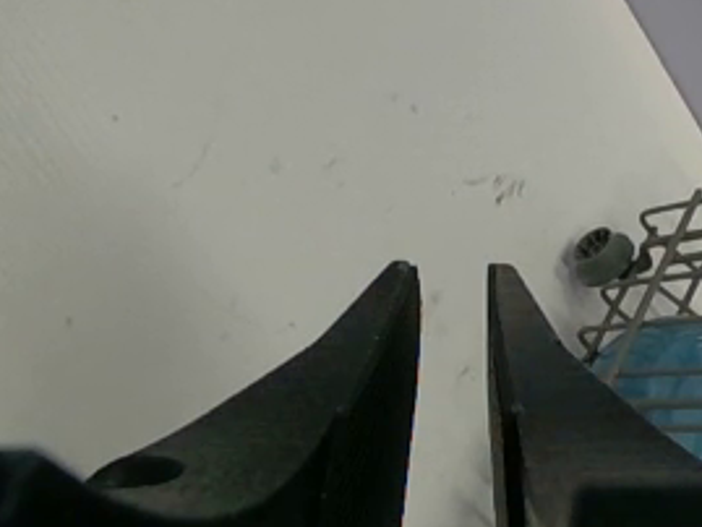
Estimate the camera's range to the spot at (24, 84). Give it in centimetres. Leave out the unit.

41.9

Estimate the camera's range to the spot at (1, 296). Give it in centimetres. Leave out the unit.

40.7

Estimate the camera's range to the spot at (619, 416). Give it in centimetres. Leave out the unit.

8.9

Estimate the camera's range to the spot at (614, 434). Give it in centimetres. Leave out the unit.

8.5

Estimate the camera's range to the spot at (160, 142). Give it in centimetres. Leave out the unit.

44.8

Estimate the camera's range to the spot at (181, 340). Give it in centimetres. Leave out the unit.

44.4

